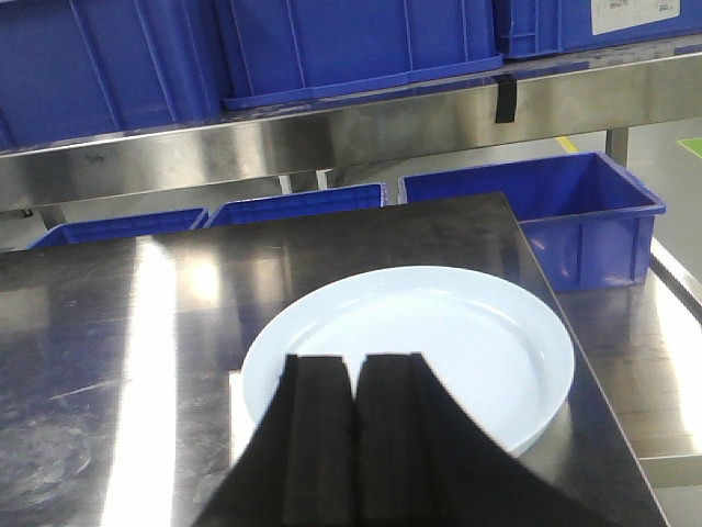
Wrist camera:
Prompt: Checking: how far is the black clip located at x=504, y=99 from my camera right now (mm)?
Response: About 497 millimetres from the camera.

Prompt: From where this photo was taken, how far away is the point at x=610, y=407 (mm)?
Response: About 272 millimetres from the camera.

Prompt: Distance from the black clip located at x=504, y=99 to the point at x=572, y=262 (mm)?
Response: Close to 640 millimetres.

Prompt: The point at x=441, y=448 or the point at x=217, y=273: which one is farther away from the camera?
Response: That's the point at x=217, y=273.

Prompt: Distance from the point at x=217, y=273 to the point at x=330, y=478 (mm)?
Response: I'd say 413 millimetres.

